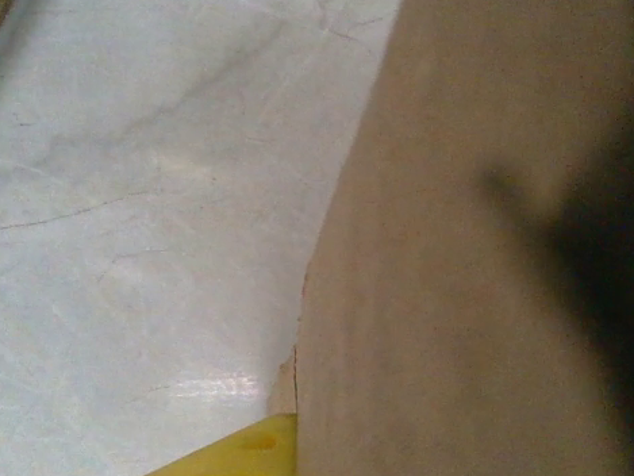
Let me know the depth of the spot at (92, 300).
14.0 cm
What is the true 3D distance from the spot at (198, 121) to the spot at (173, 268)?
3.9 cm
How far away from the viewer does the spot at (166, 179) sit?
13.2 cm
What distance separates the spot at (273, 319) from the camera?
14.9 cm
